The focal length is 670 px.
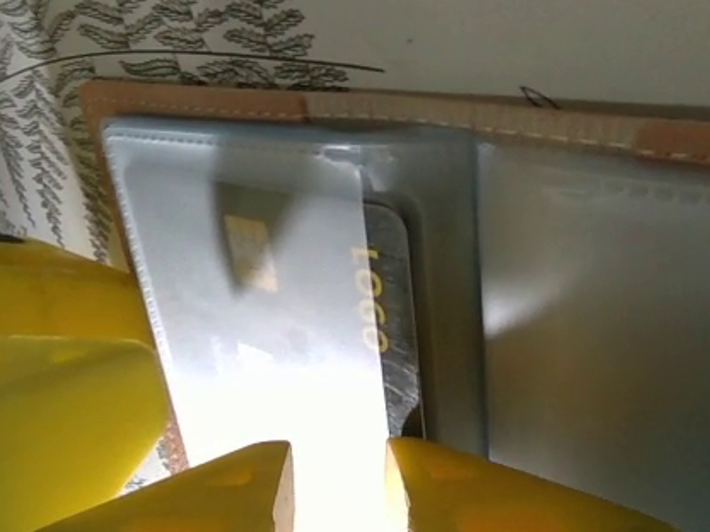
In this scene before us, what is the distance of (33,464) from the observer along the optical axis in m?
0.088

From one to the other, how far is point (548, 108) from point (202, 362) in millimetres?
76

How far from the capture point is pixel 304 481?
0.117 meters

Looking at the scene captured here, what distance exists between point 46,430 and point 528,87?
2.96 inches

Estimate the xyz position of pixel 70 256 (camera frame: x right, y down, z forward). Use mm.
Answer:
(-61, -2, 140)

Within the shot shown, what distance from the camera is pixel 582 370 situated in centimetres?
8.1

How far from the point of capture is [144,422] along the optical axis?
10.4 cm

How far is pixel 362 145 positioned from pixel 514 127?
18 millimetres

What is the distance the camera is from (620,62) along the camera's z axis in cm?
6.5

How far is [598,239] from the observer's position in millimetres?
73

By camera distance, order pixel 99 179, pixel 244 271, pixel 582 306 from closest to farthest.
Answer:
pixel 582 306 < pixel 244 271 < pixel 99 179

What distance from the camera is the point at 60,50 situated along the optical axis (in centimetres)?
12.5

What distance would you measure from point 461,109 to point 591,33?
0.057 ft

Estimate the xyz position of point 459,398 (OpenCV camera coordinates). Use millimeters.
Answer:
(14, 18, 91)

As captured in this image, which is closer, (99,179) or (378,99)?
(378,99)

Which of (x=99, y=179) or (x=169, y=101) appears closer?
(x=169, y=101)

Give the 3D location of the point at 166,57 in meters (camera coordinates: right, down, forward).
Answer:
(-0.031, -0.035, 0.107)

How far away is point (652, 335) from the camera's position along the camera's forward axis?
0.074 meters

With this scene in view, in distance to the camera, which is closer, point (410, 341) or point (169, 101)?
point (410, 341)

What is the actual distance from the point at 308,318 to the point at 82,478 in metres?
0.039

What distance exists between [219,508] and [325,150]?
1.67 inches

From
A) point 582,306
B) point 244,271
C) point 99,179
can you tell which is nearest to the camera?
point 582,306

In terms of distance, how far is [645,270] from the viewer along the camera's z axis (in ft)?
0.234
